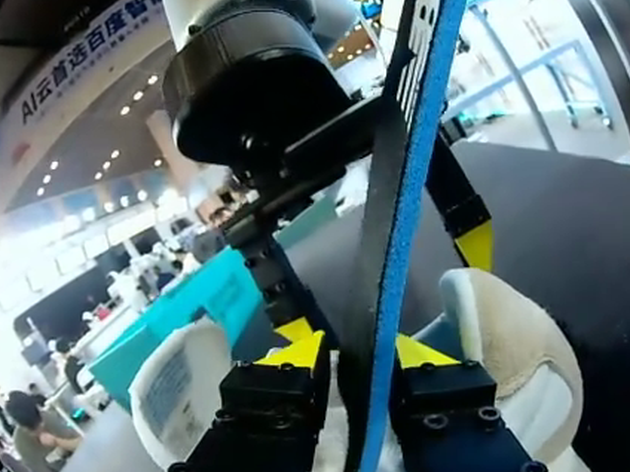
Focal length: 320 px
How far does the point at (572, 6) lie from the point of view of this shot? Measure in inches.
34.5 in.
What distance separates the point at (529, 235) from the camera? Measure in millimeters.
272 mm.
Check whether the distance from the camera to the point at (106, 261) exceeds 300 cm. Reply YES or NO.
YES.
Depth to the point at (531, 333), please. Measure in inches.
3.2 in.
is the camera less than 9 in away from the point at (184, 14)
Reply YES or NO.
YES.
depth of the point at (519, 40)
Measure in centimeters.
253.8 cm.
